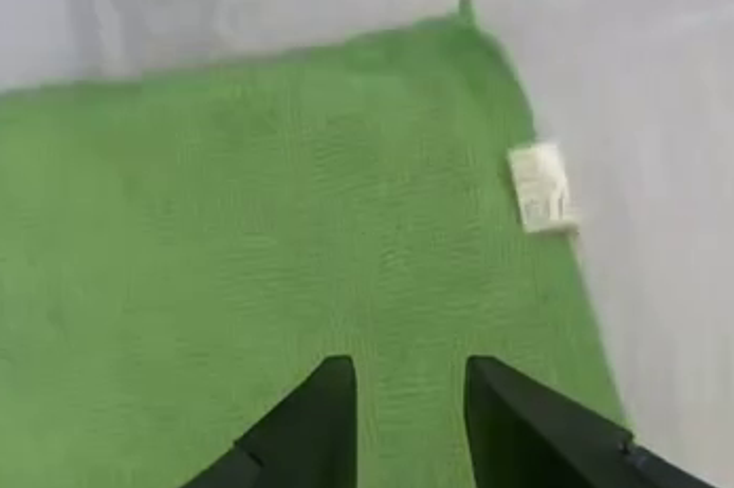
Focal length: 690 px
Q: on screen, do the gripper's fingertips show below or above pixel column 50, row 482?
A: above
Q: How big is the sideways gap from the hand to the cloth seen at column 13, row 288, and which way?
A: left by 95 millimeters
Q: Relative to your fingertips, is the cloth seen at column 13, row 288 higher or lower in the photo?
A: higher
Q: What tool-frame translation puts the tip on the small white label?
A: right by 38 millimeters / up by 23 millimeters / forward by 83 millimeters
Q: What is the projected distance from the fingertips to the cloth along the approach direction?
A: 63 millimeters
